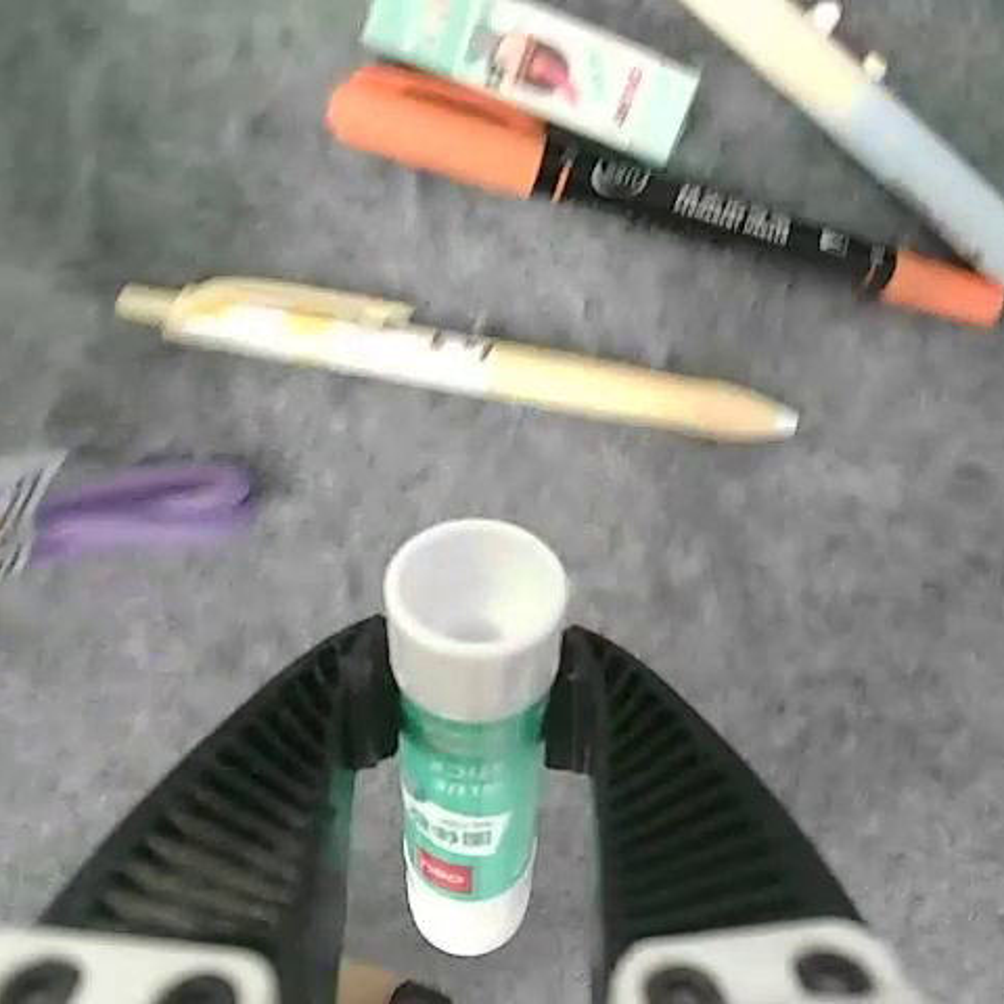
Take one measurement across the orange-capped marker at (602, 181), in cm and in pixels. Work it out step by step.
True size: about 14.6 cm
Opposite edges: (333, 92), (997, 313)
Apparent size = sqrt((997 - 333)^2 + (313 - 92)^2) = 700 px
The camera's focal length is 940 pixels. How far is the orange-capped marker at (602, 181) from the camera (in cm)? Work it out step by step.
Distance from the camera = focal length * true size / apparent size = 940 * 14.6 / 700 = 19.6 cm
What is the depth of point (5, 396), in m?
0.21
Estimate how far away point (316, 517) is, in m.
0.22
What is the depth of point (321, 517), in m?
0.22
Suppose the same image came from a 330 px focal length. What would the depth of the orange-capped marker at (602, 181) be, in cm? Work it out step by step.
Distance from the camera = focal length * true size / apparent size = 330 * 14.6 / 700 = 6.9 cm
